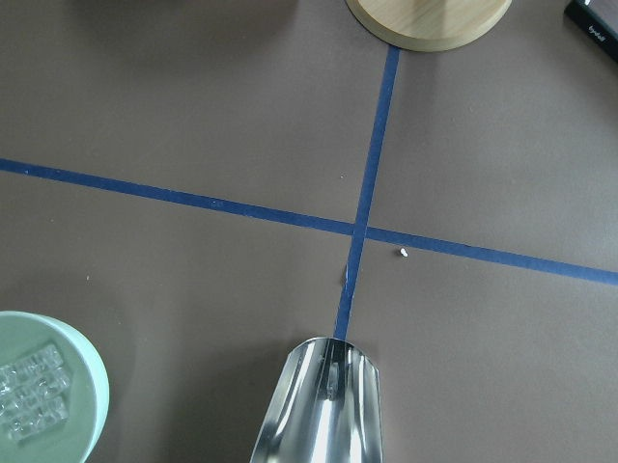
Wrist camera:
Prompt: From where this photo was taken, how far away is pixel (x=311, y=197)? Reply in plain English.
Response: The camera depth at pixel (x=311, y=197) is 372 mm.

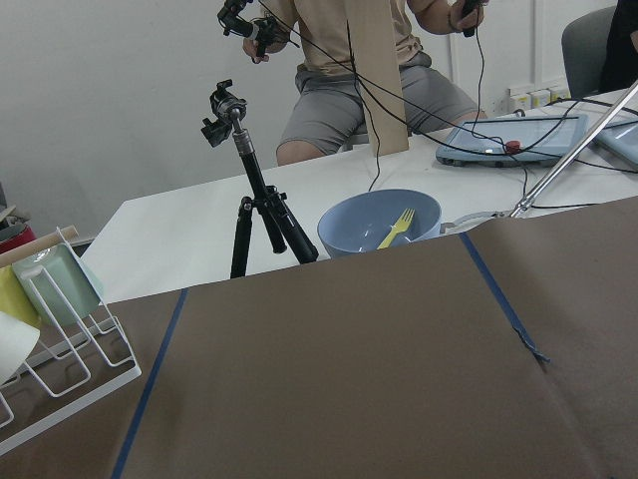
Prompt: From where this photo was taken, how far away is pixel (x=65, y=318)? Reply in plain English.
Response: The camera depth at pixel (x=65, y=318) is 513 mm.

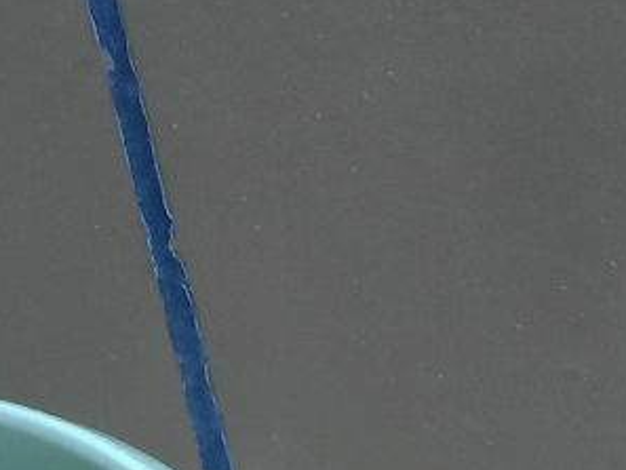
Prompt: From where this photo was taken, how far away is pixel (x=30, y=376)? Reply in plain English.
Response: The camera depth at pixel (x=30, y=376) is 307 mm.

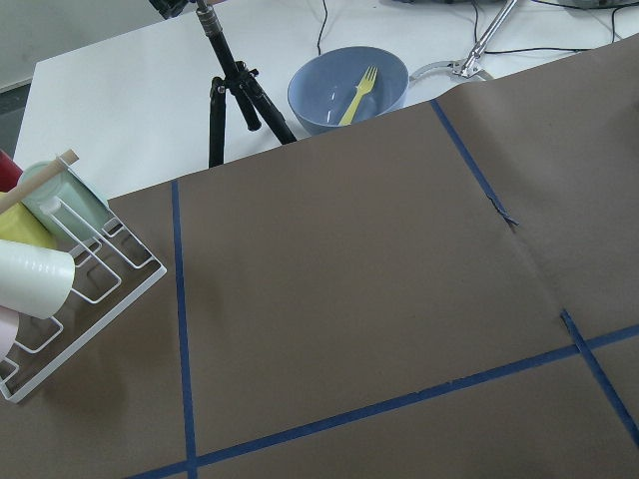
Prompt: From where this photo was taken, how far away is pixel (x=443, y=423)? Reply in plain English.
Response: The camera depth at pixel (x=443, y=423) is 437 mm.

